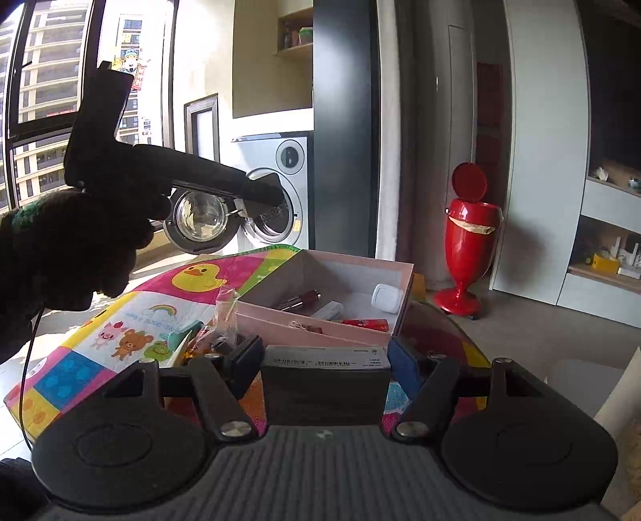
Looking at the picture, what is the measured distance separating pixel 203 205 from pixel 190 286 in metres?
1.39

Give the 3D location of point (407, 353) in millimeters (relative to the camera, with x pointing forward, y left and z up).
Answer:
(109, -32, -32)

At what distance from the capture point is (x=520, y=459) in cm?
3.9

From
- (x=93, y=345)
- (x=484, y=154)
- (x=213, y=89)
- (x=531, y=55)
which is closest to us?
(x=93, y=345)

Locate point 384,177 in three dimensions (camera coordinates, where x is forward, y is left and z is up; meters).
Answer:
(1.245, -0.261, 0.404)

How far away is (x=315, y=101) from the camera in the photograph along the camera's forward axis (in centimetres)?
127.0

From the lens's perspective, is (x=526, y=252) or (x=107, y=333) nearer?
(x=107, y=333)

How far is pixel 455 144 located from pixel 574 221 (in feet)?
2.55

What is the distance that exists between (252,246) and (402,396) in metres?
1.64

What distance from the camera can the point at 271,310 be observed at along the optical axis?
0.34 meters

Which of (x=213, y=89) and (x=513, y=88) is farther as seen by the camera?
(x=213, y=89)

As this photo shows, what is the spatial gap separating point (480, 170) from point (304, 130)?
0.89 m

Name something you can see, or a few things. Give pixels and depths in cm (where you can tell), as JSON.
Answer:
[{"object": "red tube", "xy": [363, 323]}, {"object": "teal toy", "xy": [182, 335], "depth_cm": 35.6}, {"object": "dark lipstick", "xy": [301, 301], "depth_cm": 45.4}, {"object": "white USB-C cable box", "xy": [327, 357]}, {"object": "clear plastic bag", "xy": [224, 321]}, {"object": "colourful play mat", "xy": [132, 321], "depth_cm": 40.9}]

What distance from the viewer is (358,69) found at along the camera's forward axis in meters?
1.10

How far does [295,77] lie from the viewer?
1861mm

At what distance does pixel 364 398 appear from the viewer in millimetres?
116

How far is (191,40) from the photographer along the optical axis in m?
1.58

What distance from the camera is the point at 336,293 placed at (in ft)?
1.63
